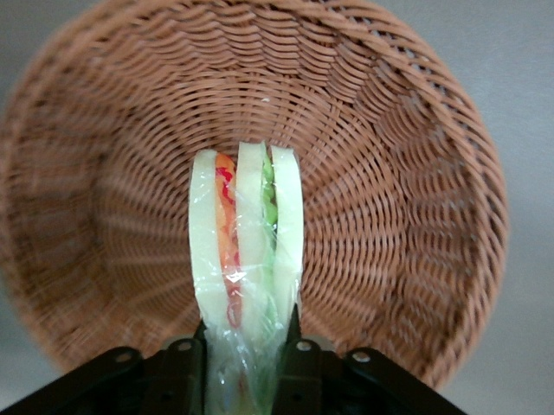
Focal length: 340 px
the spot at 414,391/the spot at 144,291 closer to camera: The spot at 414,391
farther object (the spot at 340,64 | the spot at 528,200): The spot at 528,200
camera range to the spot at 334,86: 7.4 inches
3D distance between the spot at 334,86 and the spot at 528,200: 6.0 inches
Distance (the spot at 144,291, the spot at 14,230): 3.6 inches
